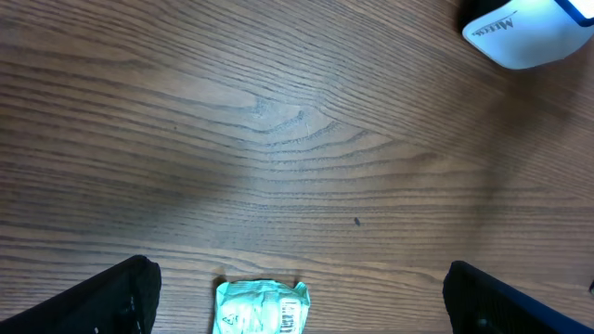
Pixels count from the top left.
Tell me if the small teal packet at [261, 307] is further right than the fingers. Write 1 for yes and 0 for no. 0
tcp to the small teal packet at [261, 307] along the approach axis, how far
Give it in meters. Approximately 0.093 meters.
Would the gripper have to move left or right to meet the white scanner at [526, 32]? Easy: right.
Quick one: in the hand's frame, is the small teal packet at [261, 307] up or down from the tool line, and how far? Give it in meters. Shift 0.131 meters down.
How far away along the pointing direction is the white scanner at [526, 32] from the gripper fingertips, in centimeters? Approximately 20.2 centimeters.
